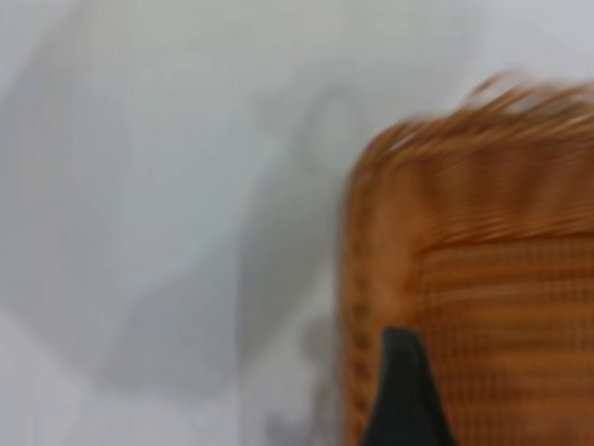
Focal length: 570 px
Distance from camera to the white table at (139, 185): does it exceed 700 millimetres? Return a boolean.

False

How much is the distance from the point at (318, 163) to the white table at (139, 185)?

From the point at (318, 163) to the white table at (139, 185) it is 109 millimetres.

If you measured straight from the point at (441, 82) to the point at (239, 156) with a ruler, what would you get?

Taking depth into account, the point at (441, 82) and the point at (239, 156) are 125 millimetres apart.

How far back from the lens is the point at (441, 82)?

The depth at the point at (441, 82) is 332 millimetres.

